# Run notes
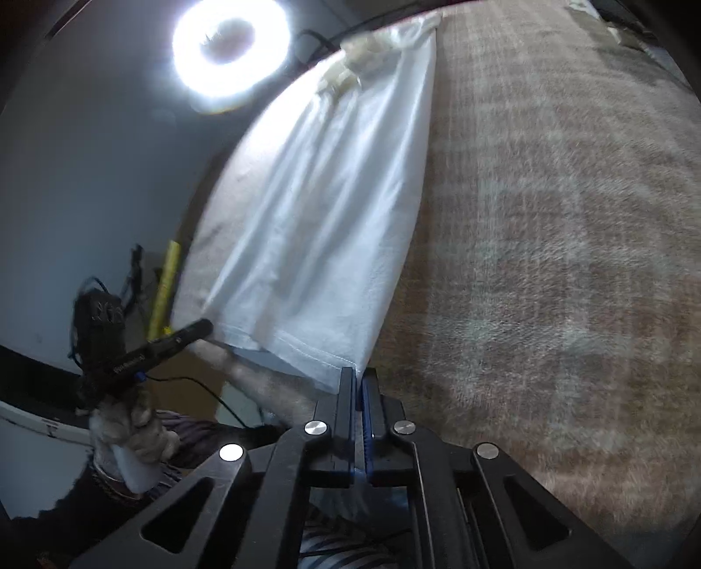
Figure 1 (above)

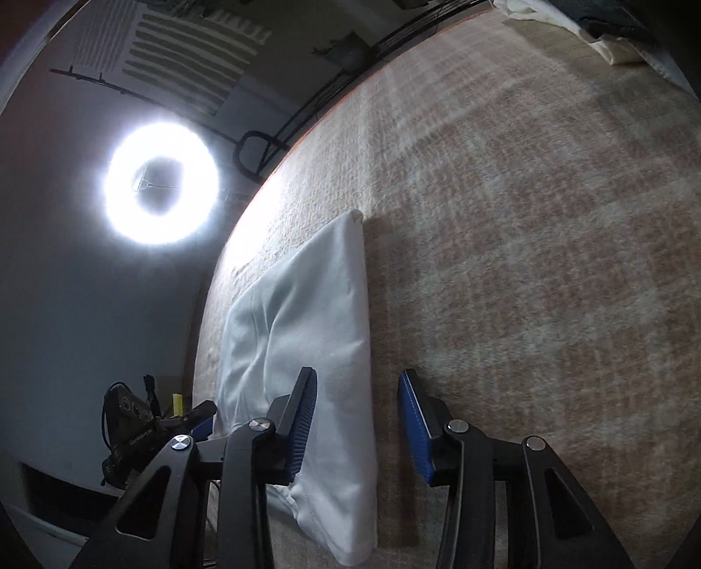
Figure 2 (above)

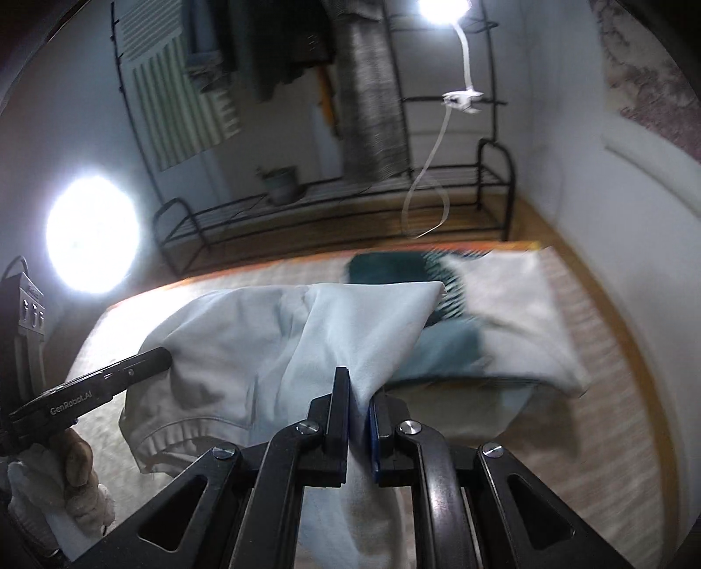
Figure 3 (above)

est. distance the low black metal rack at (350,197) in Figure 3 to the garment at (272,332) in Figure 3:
78.5cm
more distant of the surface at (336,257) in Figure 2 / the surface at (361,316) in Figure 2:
the surface at (336,257) in Figure 2
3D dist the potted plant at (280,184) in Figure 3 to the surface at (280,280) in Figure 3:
59.5cm
